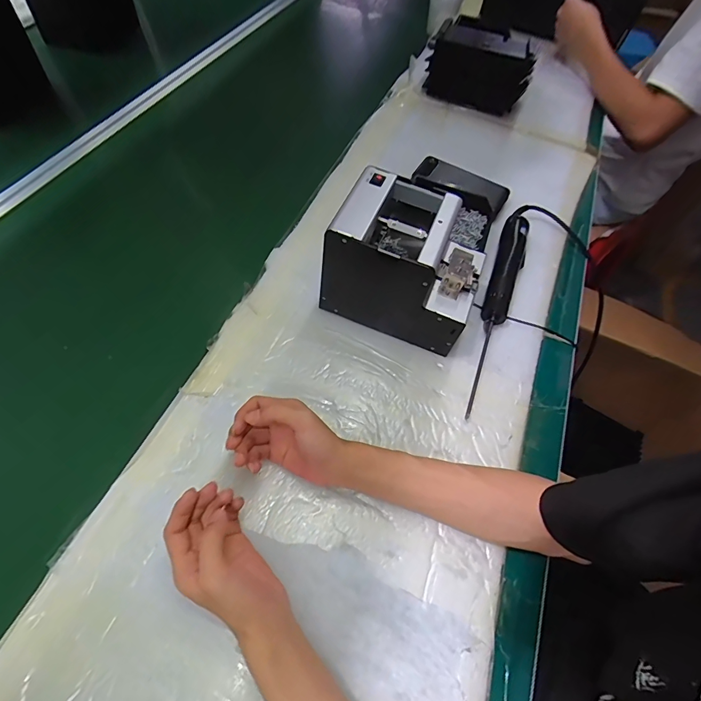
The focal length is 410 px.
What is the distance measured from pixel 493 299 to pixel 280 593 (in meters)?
0.420

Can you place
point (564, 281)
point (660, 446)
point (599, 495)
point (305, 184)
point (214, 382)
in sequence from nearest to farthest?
point (599, 495), point (214, 382), point (564, 281), point (660, 446), point (305, 184)

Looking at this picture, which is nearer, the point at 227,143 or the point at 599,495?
the point at 599,495

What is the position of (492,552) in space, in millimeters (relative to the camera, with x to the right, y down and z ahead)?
(143, 204, 413)

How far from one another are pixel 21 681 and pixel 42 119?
0.922 metres

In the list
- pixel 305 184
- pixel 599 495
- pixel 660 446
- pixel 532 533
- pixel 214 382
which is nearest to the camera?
pixel 599 495

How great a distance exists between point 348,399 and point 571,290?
370mm

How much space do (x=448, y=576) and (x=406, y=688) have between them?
0.318 ft

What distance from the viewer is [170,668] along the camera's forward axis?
341mm

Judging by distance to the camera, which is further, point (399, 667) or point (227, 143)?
point (227, 143)

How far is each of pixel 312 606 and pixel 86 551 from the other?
0.695 feet

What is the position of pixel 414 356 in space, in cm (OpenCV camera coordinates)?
(8.2, 0.8, 52.6)

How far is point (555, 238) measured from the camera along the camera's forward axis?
0.656m

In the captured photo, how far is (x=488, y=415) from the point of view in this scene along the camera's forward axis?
492mm

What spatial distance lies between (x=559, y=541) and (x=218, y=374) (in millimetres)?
394

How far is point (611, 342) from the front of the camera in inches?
38.21

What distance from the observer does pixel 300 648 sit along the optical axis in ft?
1.067

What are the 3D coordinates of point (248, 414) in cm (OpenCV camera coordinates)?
(-9.7, 6.1, 39.0)

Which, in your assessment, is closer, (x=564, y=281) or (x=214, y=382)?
(x=214, y=382)

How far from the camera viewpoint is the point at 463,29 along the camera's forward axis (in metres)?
0.892

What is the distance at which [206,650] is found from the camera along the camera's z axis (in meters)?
0.353

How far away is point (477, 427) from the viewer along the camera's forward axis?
48.1 centimetres

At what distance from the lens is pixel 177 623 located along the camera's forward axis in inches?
14.14
